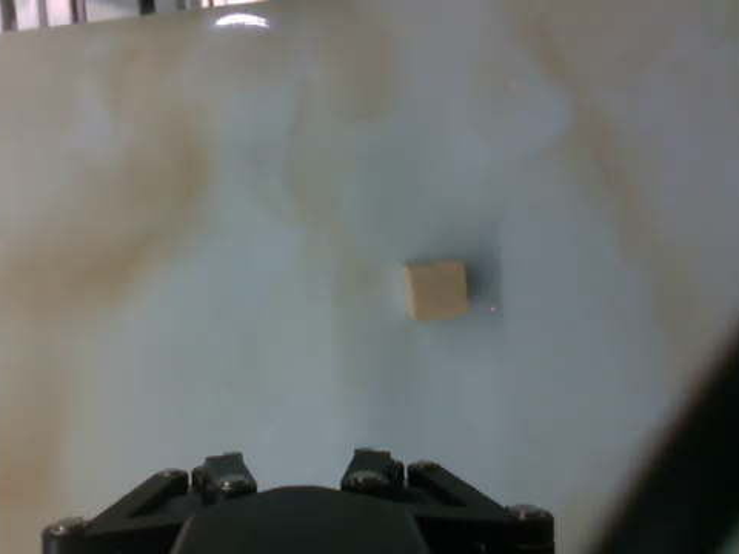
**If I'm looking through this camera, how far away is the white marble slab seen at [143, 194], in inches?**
16.1 inches.

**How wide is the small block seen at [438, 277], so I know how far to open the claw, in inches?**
1.3 inches.

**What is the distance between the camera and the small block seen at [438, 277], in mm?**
385 millimeters.

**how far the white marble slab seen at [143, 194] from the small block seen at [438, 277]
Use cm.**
17.7 centimeters.

